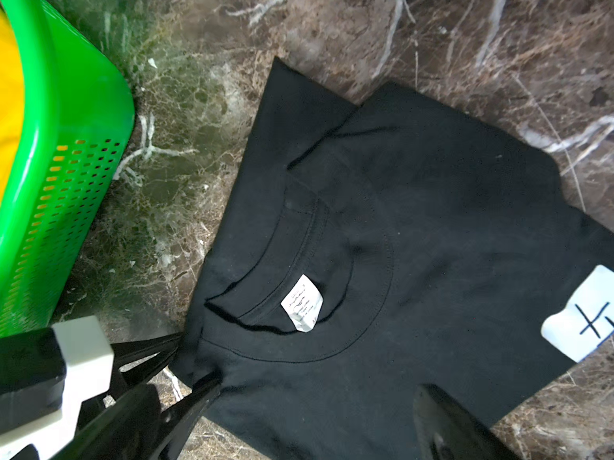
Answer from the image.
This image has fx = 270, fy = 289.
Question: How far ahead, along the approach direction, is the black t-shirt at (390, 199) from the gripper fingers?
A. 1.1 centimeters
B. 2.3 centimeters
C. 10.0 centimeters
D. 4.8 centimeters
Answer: C

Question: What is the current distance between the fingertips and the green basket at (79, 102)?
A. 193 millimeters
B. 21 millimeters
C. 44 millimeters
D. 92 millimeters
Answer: A

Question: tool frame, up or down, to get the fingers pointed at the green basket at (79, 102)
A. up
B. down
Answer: A

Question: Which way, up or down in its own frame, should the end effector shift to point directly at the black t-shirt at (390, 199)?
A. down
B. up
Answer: B

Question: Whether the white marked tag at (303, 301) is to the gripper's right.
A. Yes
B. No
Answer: A

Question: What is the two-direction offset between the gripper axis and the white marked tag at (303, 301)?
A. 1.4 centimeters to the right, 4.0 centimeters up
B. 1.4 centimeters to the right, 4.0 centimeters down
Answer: B

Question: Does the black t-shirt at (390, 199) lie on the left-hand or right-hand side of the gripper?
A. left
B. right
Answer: B

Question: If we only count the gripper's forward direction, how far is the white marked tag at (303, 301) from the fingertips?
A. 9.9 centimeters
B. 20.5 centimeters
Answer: A

